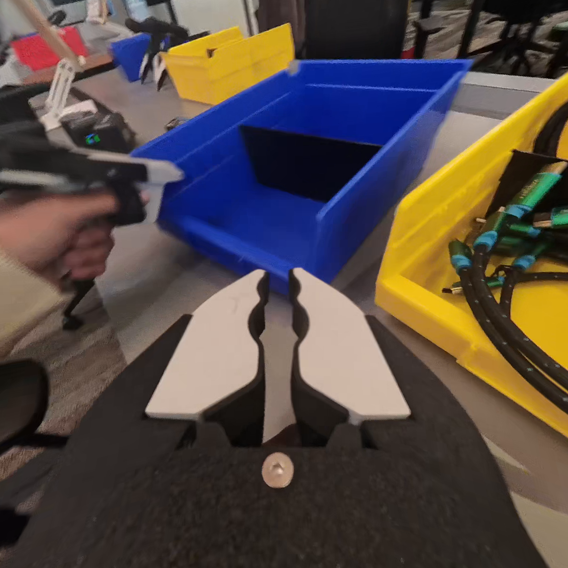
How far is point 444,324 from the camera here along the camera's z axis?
15.2 centimetres

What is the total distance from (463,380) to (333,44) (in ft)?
5.67

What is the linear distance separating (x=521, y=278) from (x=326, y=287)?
0.617ft

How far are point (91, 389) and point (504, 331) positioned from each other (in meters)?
1.21

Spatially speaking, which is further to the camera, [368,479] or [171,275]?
[171,275]

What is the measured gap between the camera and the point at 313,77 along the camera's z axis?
0.37 metres

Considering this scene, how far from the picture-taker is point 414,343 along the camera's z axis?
0.644 ft

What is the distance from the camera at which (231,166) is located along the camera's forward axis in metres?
0.33

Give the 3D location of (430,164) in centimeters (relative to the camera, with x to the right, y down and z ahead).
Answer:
(19.1, -15.7, 34.6)

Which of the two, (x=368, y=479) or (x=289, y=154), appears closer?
(x=368, y=479)

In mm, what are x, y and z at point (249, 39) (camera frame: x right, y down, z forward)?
(-84, -588, 638)

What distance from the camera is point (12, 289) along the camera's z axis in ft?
0.57

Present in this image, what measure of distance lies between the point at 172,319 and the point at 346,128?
1.154 feet

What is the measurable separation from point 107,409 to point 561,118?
12.56 inches

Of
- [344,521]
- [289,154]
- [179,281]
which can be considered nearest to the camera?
[344,521]

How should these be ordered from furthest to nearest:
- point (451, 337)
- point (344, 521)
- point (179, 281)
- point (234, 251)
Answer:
point (179, 281)
point (234, 251)
point (451, 337)
point (344, 521)

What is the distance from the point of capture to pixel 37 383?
190 mm

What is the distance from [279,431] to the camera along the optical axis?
0.17m

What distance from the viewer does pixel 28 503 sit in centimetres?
73.5

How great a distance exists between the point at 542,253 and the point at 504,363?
0.12 metres

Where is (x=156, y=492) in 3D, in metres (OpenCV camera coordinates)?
(-0.023, 0.037, 0.045)

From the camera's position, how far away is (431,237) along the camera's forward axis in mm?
188

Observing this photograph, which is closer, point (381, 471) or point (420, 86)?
point (381, 471)
